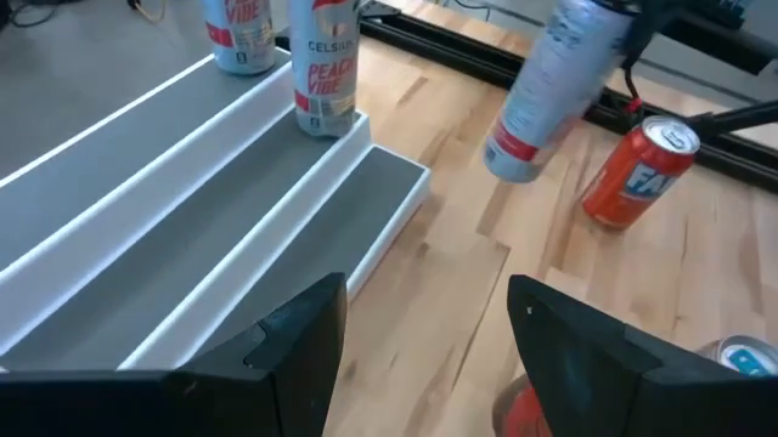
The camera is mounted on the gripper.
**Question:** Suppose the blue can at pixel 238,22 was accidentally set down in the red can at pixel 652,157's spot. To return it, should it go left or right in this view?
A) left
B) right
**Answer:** A

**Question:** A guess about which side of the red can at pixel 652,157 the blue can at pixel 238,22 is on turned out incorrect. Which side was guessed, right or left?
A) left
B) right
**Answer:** B

